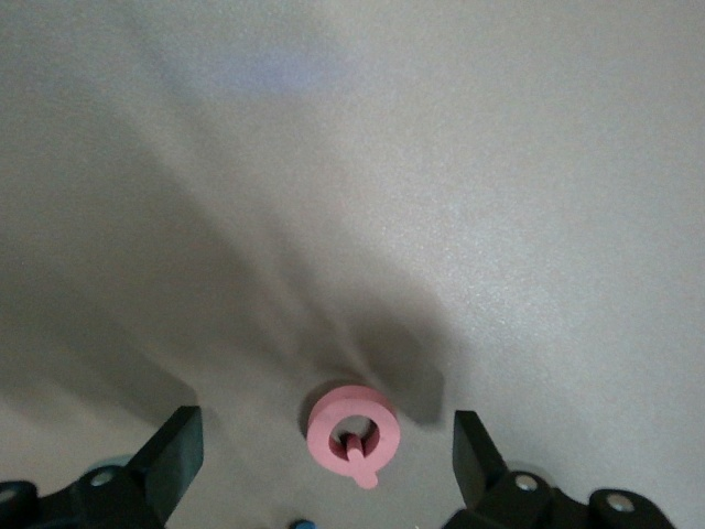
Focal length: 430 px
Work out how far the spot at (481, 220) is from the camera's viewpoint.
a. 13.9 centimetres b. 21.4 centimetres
a
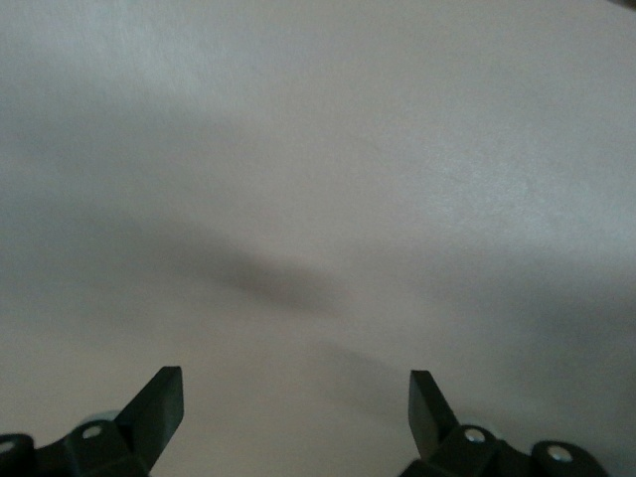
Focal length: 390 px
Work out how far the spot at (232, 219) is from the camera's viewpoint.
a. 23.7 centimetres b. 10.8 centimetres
a
